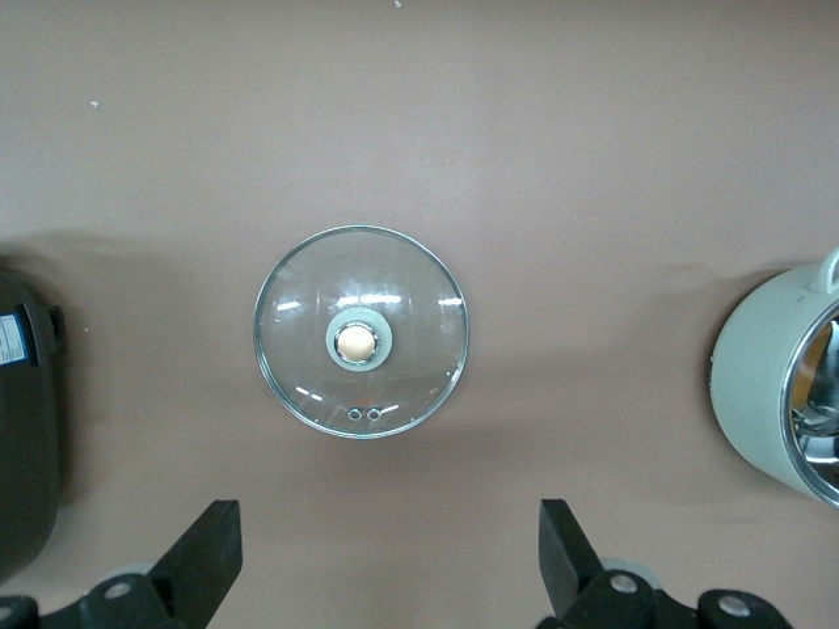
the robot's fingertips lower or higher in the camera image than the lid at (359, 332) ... lower
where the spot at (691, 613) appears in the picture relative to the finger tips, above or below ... below
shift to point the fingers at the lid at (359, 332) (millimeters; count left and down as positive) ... +55, -19
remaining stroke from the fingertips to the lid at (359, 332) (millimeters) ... 352
